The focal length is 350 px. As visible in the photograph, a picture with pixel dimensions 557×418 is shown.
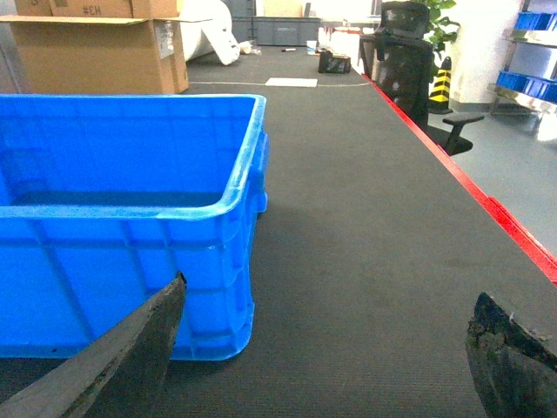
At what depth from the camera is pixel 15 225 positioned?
23.7cm

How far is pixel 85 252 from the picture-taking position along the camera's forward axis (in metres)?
0.251

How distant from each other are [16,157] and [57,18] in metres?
0.652

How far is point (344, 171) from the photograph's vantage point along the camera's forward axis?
2.298 ft

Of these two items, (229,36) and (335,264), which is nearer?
(335,264)

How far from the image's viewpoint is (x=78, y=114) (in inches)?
19.95

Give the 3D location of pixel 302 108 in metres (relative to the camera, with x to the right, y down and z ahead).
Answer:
(0.054, -0.338, 1.093)

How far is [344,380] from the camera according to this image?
0.311m

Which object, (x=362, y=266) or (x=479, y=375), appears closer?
(x=479, y=375)

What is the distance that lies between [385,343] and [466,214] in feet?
1.039

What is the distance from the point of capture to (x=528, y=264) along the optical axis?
1.470 feet

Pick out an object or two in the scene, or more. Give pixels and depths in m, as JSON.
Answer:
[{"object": "black office chair", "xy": [405, 60], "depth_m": 1.529}]

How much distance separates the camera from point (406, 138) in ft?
2.850

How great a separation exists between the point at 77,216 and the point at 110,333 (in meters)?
0.177

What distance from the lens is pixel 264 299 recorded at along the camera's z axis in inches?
15.45

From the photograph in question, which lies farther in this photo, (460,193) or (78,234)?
(460,193)

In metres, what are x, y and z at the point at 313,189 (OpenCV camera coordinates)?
(0.051, -0.048, 0.627)

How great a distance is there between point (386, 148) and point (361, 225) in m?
0.362
